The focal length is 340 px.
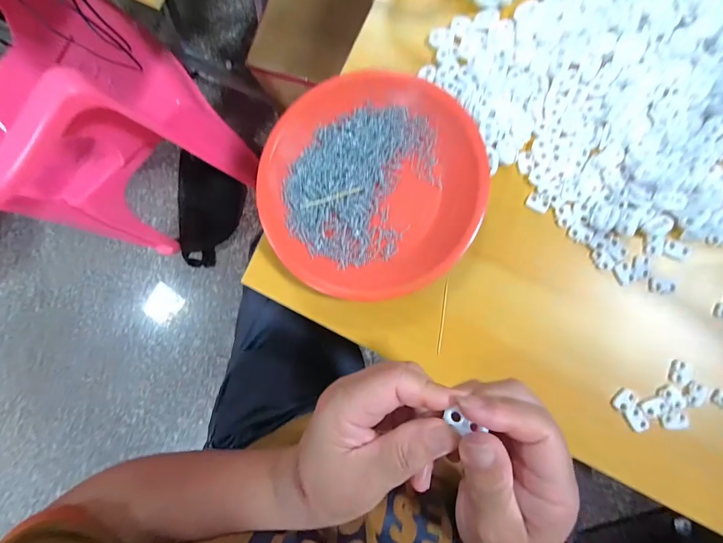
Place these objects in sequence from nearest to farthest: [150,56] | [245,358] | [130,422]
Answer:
[245,358]
[150,56]
[130,422]

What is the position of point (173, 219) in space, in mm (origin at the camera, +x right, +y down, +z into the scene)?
(-529, -147, 949)

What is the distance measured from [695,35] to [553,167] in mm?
148

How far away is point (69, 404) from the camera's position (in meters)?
0.969

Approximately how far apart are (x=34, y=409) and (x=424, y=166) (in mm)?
1325

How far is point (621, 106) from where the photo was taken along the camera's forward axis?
274mm

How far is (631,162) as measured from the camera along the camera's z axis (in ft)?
0.909

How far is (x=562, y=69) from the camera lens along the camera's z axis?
0.286 metres

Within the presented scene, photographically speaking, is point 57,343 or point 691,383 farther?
point 57,343

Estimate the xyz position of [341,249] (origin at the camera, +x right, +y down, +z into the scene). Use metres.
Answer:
(-0.018, -0.020, 0.308)

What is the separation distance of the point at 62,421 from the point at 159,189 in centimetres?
73.1

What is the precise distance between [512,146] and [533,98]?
0.045 metres

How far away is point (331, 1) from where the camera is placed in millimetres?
659

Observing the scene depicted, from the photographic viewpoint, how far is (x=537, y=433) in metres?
0.161

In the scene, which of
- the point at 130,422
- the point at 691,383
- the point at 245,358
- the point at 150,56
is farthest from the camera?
the point at 130,422

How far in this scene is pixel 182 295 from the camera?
3.049ft

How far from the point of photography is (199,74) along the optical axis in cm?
96.9

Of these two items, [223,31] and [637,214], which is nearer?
[637,214]

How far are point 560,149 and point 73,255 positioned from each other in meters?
1.233

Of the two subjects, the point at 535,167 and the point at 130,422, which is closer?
the point at 535,167

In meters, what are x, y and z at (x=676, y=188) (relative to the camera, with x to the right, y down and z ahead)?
(0.248, -0.065, 0.265)

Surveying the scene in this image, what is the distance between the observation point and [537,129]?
0.953 ft

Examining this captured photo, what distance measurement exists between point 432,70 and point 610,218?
0.653 feet
